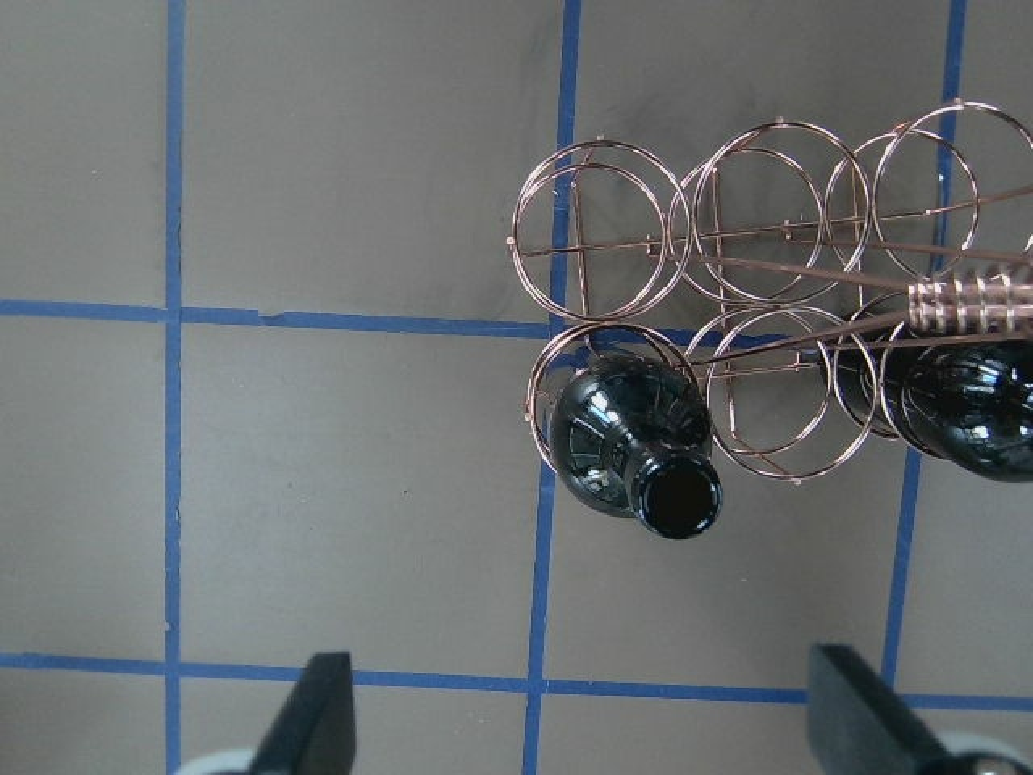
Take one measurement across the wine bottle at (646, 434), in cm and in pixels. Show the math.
Physical size ~ 7.0 cm
Edges: (614, 514), (673, 368)
Apparent size = sqrt((673 - 614)**2 + (514 - 368)**2) = 157 px
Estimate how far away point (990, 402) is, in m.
0.318
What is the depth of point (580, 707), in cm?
50.7
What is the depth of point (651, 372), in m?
0.328
